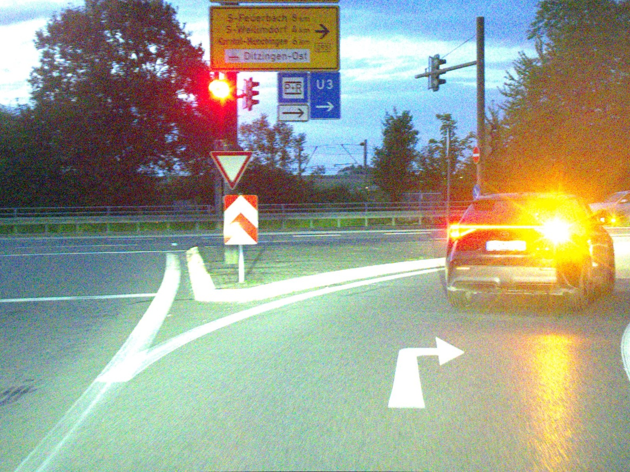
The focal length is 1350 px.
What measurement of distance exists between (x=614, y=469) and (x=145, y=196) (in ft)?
186

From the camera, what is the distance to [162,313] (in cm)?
1767

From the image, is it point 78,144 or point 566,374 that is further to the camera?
point 78,144

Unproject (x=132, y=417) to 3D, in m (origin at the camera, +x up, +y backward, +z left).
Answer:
(-1.28, -9.50, 1.28)

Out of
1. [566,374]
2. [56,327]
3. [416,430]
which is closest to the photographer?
[416,430]

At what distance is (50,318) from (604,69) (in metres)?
56.5

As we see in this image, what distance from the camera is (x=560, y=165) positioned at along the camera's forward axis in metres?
70.6

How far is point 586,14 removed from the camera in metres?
72.0

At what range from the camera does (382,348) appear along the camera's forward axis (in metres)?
13.9

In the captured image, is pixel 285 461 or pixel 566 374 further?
pixel 566 374

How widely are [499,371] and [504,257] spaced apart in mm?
5180

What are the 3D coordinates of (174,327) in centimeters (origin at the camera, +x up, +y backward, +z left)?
(-107, -1595, 166)

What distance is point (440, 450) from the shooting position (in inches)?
333

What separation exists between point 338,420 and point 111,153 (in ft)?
178

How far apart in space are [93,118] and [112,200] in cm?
396

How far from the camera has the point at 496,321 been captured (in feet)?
56.1

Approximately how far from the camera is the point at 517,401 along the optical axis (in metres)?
10.5

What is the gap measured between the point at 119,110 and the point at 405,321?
1846 inches

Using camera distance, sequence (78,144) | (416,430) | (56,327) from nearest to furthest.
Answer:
(416,430) → (56,327) → (78,144)

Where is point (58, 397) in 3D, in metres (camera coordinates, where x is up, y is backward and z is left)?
(-1.25, -10.51, 2.00)

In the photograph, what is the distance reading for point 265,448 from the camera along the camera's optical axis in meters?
8.52

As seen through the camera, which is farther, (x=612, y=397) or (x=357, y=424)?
(x=612, y=397)

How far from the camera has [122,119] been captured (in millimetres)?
64074
